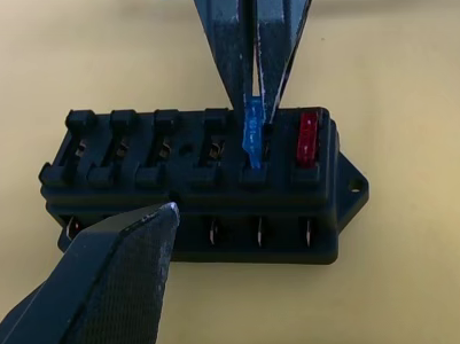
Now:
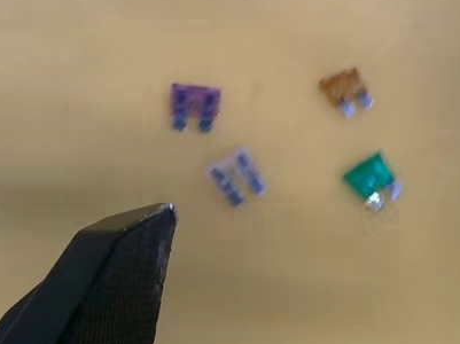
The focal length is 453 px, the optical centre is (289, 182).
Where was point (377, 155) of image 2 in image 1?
out of view
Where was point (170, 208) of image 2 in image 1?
on the gripper
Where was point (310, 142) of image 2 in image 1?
out of view
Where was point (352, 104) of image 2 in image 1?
out of view
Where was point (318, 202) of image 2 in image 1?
out of view
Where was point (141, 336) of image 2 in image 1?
on the gripper
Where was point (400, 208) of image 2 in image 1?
out of view
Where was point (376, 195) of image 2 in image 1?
out of view
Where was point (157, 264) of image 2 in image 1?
on the gripper
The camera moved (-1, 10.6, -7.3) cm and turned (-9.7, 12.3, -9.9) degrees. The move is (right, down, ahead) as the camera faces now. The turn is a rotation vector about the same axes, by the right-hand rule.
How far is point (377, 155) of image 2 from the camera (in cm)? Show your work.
Same point in image 1: out of view, so can't triangulate
Depth by eye: about 17.7 cm
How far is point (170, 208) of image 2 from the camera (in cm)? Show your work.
Same point in image 1: it moves with the camera, so can't triangulate
Depth by eye: about 9.7 cm
